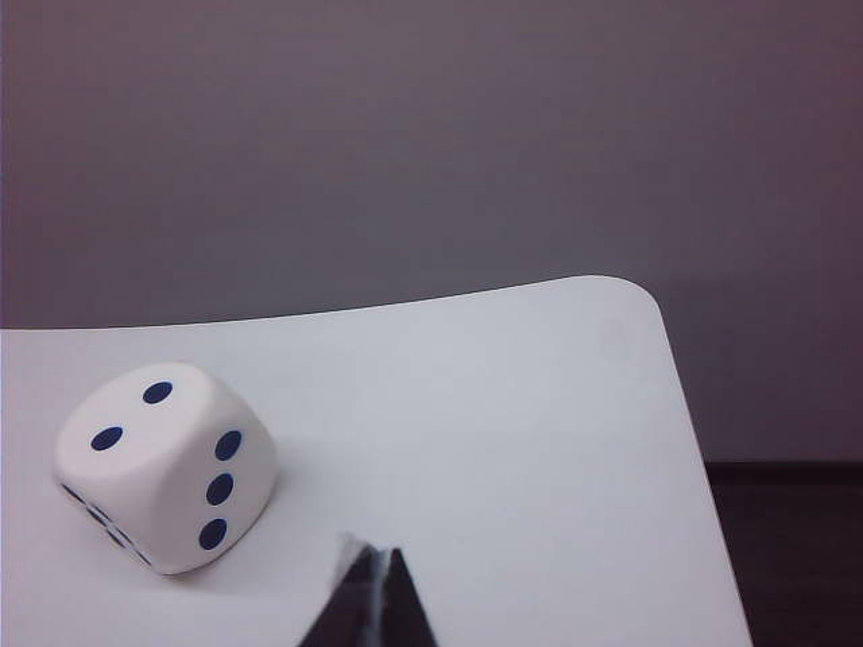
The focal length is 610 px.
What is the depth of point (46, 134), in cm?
82.6
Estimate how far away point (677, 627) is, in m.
0.27
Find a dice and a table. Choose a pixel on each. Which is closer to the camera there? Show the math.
Dice: at (165, 464), depth ≈ 28.9 cm
Table: at (540, 444), depth ≈ 35.9 cm
Comparison: 28.9 < 35.9
Closer: dice
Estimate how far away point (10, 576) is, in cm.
34.6
